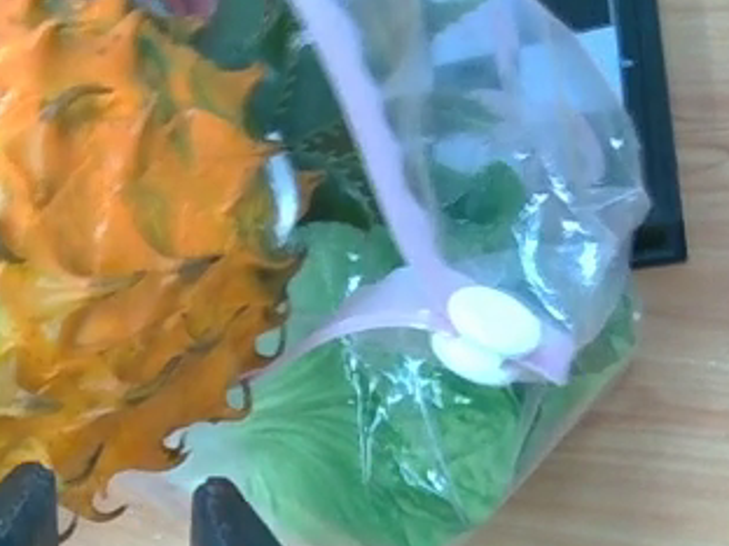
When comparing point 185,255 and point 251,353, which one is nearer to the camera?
point 185,255

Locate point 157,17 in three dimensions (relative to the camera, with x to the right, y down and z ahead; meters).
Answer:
(-0.038, -0.047, 0.185)

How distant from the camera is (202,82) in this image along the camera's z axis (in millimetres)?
181

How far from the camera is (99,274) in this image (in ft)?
0.509

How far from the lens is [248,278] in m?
0.179

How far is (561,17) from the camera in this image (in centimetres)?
42.7

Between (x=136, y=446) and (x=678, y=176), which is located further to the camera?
(x=678, y=176)

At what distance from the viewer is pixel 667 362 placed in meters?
0.400

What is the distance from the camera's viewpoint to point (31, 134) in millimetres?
156

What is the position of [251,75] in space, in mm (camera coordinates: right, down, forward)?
(-22, -37, 192)

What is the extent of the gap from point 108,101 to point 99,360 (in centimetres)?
4.4

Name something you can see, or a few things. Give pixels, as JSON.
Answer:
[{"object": "leafy green toy lettuce", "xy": [375, 456]}, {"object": "clear crinkly zip-top bag", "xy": [512, 141]}]

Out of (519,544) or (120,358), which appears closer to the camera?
(120,358)

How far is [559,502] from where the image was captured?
0.391 metres

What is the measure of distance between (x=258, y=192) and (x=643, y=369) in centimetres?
25.9

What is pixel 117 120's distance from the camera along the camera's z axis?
0.165m

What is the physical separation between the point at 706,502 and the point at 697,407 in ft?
0.115
